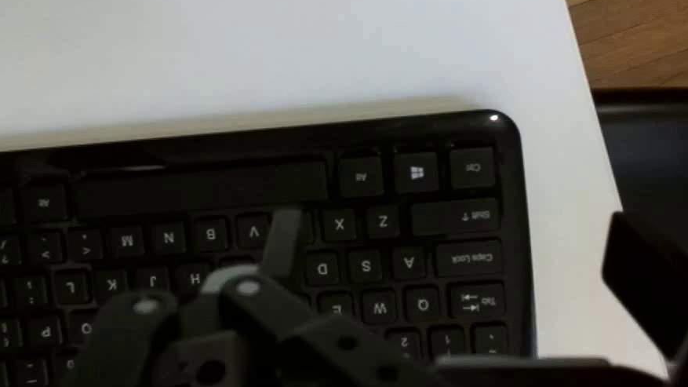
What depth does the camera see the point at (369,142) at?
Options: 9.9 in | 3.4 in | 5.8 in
9.9 in
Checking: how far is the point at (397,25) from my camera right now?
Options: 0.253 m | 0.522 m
0.253 m
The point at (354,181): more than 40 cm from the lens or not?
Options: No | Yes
No
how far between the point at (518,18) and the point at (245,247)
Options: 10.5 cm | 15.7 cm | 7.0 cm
15.7 cm
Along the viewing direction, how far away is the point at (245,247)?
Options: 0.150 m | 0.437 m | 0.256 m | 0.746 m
0.256 m
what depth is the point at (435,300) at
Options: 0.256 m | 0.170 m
0.256 m
